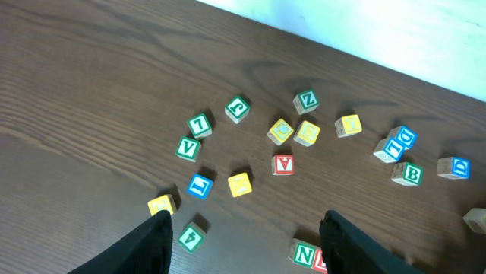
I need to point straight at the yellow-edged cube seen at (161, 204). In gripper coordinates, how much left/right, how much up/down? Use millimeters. left: 122 mm, down: 176 mm
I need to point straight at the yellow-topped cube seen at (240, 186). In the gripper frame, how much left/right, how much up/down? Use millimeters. left: 6 mm, down: 160 mm
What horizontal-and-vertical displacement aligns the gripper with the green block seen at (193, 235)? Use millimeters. left: 74 mm, down: 213 mm
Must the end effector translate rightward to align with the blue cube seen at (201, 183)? no
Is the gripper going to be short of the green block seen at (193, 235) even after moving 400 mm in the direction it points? no
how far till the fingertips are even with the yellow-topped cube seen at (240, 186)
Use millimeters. 233 mm
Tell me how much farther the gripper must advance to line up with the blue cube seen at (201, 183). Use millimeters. 233 mm
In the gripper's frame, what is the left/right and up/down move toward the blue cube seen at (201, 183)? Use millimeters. left: 65 mm, down: 155 mm
